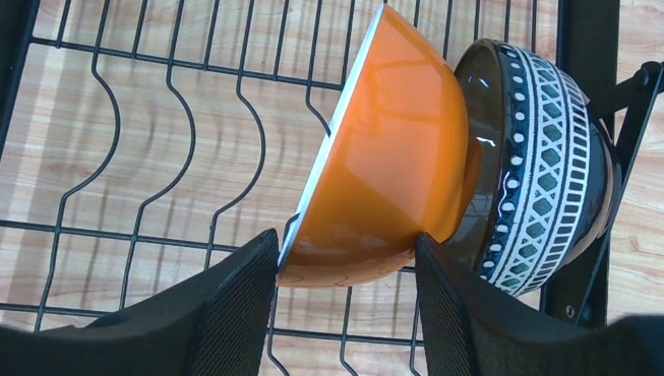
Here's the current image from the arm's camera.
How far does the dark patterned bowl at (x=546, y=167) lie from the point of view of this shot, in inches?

Estimated at 5.3 inches.

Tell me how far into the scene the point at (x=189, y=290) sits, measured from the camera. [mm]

97 millimeters or so.

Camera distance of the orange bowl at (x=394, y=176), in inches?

Estimated at 4.8 inches.

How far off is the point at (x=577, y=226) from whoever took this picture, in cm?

Estimated at 14.2 centimeters.

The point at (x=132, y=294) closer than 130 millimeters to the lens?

No.

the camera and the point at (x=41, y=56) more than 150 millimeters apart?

Yes.

